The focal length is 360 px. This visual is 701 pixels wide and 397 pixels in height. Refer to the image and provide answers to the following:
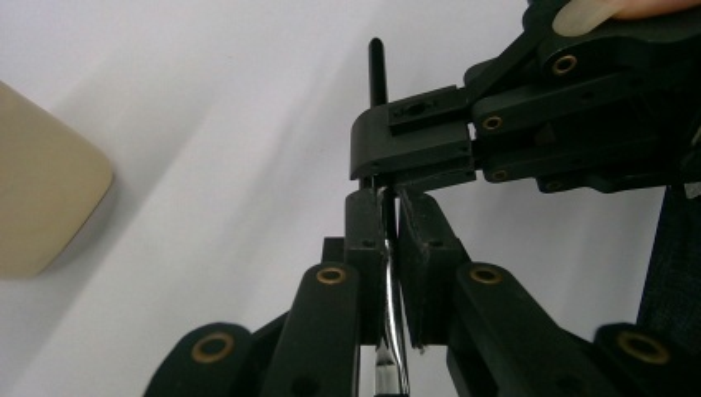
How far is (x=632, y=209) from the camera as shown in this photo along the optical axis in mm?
211

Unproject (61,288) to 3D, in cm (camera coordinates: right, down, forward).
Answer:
(-15.8, 4.9, 19.5)

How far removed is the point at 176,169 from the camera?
218 mm

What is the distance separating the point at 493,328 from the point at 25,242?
0.213 meters

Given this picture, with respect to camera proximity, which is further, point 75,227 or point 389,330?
point 75,227

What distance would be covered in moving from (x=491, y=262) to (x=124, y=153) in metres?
0.230

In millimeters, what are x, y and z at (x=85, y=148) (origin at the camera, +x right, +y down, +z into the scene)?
(-140, -27, 187)

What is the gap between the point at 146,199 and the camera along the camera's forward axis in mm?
212

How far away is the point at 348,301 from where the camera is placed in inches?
2.54

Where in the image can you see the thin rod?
(392, 273)

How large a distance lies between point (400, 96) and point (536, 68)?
0.150 meters

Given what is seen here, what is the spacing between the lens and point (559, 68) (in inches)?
3.43

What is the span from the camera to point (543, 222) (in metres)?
0.209

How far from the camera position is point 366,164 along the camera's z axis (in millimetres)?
98

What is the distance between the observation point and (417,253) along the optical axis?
0.261ft

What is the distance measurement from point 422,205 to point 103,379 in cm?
19.1

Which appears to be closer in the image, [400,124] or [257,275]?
[400,124]

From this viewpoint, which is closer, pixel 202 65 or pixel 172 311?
pixel 172 311
